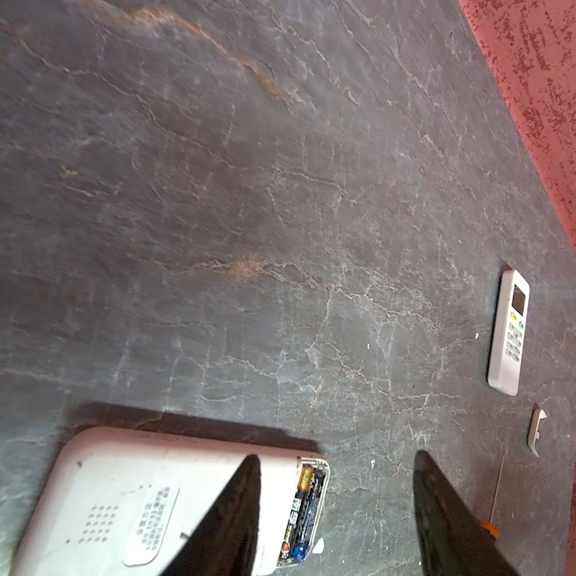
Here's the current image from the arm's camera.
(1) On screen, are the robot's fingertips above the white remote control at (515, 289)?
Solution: no
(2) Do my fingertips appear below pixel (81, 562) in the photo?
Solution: no
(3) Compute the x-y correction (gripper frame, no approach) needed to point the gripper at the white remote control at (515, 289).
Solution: right: 21.4 centimetres, down: 8.6 centimetres
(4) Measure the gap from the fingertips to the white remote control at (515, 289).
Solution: about 36.0 centimetres
